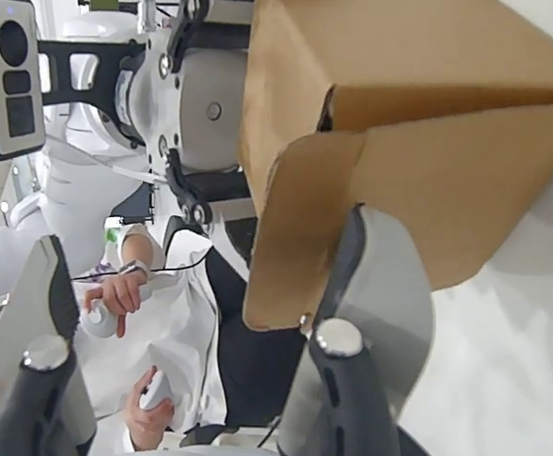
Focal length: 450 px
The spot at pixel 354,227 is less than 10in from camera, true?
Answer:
Yep.
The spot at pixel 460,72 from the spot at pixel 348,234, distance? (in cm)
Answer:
5.1cm.
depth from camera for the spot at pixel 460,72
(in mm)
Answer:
121mm.
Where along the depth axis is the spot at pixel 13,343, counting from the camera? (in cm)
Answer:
8.3cm.
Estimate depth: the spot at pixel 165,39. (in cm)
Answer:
20.5cm.
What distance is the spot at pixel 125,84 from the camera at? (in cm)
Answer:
24.3cm.
